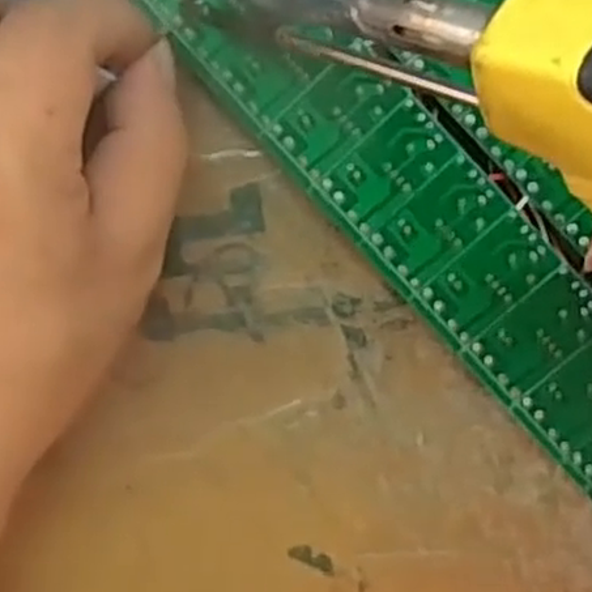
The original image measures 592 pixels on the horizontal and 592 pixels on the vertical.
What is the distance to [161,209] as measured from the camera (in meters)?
0.24

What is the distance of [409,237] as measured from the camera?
0.857ft

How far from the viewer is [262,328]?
0.906ft

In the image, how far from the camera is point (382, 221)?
0.26m

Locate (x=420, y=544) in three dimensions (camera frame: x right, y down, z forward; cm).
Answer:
(3.6, 7.3, 28.1)

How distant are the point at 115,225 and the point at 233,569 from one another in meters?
0.12

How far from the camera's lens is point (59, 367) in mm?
221

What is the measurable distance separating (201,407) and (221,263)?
0.04 meters

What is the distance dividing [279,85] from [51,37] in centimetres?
7.5

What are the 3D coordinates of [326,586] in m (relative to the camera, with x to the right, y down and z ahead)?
(0.009, 0.085, 0.281)

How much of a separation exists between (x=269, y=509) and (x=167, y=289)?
0.07 metres

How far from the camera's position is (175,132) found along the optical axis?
242 millimetres

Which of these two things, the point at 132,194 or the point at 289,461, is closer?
the point at 132,194

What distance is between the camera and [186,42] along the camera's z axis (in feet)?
0.84

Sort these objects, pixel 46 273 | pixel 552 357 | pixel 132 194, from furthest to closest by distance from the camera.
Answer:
1. pixel 552 357
2. pixel 132 194
3. pixel 46 273

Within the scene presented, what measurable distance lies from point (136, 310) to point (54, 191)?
0.04 metres

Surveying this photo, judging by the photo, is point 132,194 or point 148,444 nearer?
point 132,194

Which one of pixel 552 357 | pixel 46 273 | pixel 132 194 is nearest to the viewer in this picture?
pixel 46 273

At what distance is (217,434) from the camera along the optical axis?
27.9cm

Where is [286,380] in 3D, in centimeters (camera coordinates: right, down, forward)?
(-0.3, 2.5, 27.7)

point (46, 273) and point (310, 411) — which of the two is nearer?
point (46, 273)

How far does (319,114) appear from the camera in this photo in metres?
0.26

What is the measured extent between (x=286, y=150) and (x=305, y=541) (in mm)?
115
